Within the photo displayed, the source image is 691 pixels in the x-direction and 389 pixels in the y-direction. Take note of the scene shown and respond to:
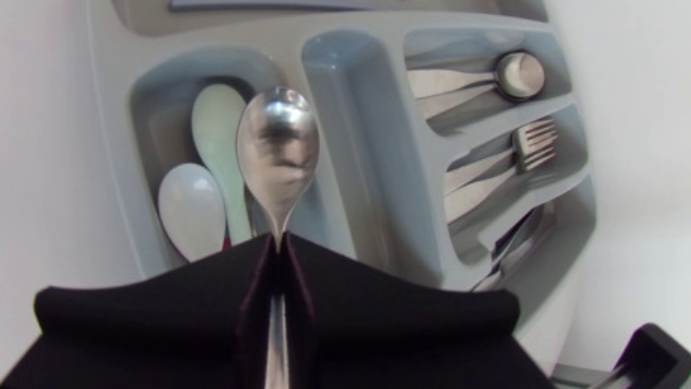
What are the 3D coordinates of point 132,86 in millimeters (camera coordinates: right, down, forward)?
(-71, -36, 95)

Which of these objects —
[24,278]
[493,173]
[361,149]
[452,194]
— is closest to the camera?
[24,278]

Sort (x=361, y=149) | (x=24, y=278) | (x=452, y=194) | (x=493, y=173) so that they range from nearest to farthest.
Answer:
(x=24, y=278) → (x=361, y=149) → (x=452, y=194) → (x=493, y=173)

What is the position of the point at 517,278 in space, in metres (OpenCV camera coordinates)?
(0.138, 0.069, 0.242)

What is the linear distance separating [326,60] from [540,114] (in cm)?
18.9

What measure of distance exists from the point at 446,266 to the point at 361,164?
0.07m

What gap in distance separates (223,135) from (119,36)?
5.6 cm

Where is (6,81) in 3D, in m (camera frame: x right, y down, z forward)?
(-0.144, -0.044, 0.086)

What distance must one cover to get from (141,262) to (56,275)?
0.168 feet

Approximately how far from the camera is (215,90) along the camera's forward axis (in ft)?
0.41

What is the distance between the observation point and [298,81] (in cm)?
12.2

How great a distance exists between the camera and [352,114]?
16.3 cm

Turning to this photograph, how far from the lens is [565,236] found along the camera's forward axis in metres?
0.28

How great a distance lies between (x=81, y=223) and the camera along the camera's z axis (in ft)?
0.36

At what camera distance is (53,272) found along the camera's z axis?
0.330ft

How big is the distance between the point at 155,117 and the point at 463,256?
0.16 m

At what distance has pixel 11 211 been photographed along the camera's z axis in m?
0.09

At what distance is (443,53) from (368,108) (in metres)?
0.10

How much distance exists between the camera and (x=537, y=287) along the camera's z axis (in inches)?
8.90

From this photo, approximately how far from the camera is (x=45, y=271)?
0.10m

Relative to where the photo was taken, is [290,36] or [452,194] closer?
[290,36]

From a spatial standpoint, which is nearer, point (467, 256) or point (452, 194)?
point (467, 256)

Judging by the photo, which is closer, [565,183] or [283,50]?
[283,50]
